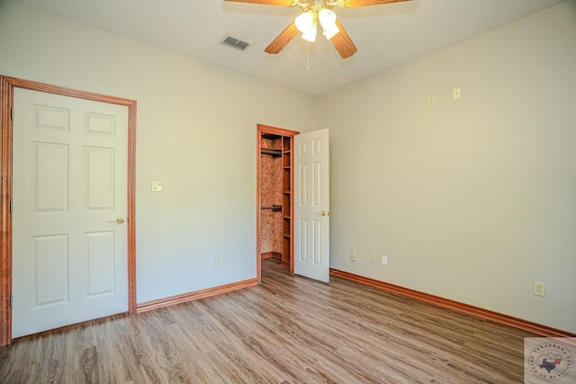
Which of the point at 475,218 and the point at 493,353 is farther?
the point at 475,218

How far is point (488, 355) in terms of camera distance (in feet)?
6.75

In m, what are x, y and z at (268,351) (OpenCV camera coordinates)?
(-0.16, 1.30, 2.13)

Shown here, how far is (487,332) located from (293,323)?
178cm

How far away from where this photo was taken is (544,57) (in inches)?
94.0

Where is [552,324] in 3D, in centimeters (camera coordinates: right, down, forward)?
(234, 117, 232)

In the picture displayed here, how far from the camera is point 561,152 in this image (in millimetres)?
2311

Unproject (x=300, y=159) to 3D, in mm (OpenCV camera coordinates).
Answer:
(193, -514, 4152)

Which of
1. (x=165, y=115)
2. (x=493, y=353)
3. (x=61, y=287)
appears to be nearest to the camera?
(x=493, y=353)

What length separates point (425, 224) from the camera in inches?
124

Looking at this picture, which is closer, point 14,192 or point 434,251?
point 14,192

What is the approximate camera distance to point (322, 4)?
175 centimetres

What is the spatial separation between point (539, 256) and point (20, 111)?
4.81 meters

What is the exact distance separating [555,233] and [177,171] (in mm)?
3801

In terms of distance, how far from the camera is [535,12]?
239cm

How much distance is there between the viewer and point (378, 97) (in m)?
3.61

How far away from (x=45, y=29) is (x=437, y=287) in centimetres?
474

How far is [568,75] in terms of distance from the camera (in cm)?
228

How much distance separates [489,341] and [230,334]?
226 centimetres

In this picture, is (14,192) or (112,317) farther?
(112,317)

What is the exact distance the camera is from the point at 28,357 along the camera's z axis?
6.59 ft

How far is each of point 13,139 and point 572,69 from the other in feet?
15.9

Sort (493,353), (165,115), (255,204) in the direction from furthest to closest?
(255,204), (165,115), (493,353)
